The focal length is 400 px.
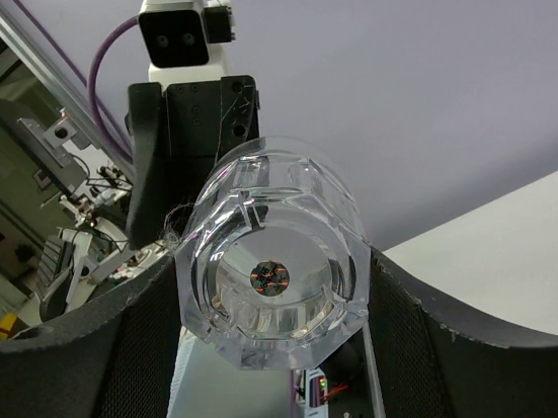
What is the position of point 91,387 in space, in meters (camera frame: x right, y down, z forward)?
(-0.033, 0.031, 0.070)

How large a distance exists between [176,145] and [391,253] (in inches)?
25.61

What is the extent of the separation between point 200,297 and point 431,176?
765 mm

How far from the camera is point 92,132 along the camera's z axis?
0.784 metres

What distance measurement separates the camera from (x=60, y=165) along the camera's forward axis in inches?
30.04

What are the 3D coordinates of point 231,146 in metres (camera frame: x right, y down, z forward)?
(-0.029, -0.038, 0.240)

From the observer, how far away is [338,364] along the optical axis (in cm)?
61.6

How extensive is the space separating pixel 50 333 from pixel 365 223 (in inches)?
32.92

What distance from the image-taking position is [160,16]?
250 mm

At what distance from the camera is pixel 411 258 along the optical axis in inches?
30.58

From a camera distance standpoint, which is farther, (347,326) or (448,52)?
(448,52)

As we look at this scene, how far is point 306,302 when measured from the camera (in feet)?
0.438

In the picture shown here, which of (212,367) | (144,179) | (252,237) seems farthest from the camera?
(212,367)

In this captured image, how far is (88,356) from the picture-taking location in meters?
0.069

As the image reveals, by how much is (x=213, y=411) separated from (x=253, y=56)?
0.681m

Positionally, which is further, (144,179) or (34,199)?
(34,199)

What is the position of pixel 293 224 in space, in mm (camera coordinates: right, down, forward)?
(4, 5, 123)

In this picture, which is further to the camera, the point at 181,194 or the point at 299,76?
the point at 299,76

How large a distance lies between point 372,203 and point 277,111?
11.15 inches

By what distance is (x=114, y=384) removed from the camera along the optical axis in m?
0.080

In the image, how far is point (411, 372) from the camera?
0.302 feet

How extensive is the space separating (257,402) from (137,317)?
711 mm

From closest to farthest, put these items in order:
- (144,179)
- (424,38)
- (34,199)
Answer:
(144,179), (424,38), (34,199)
